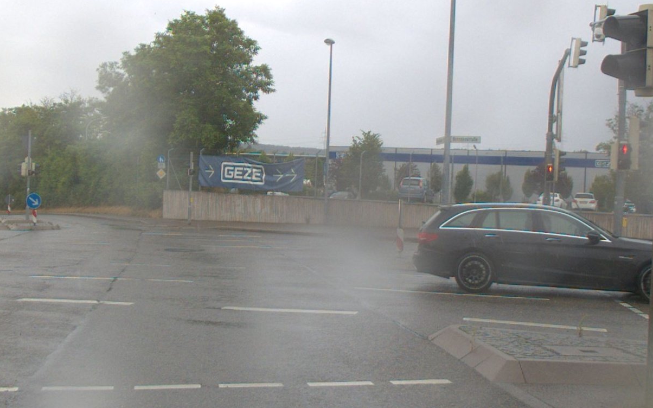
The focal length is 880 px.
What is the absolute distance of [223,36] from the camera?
48.8m

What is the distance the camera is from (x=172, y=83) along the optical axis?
1929 inches

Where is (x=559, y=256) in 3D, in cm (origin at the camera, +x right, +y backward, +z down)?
(377, -1457, 81)

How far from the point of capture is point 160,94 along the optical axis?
167ft

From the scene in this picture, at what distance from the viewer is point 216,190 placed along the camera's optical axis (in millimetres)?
49031

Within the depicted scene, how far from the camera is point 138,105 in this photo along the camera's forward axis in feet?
184

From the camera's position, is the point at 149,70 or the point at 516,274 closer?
the point at 516,274

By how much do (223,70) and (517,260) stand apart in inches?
1425

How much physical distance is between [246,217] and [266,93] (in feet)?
33.6

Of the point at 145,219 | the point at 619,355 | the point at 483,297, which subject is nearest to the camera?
the point at 619,355

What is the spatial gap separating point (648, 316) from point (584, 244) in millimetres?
2409

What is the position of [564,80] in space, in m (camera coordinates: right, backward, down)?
(8.79, -33.19, -4.37)

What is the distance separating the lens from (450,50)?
2024 centimetres

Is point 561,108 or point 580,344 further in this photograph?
point 561,108

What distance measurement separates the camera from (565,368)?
7.65 meters

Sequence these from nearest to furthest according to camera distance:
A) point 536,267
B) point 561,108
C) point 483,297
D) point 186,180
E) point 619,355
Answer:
point 619,355, point 483,297, point 536,267, point 561,108, point 186,180

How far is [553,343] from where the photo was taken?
8.64 metres

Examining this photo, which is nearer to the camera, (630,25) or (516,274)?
(630,25)

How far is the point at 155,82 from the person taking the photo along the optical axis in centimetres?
5177

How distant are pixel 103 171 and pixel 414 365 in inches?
2518

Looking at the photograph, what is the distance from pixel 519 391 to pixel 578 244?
26.2 ft

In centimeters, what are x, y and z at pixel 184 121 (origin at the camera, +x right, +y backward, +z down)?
(-776, -4729, -429)

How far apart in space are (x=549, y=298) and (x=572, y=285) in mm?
835
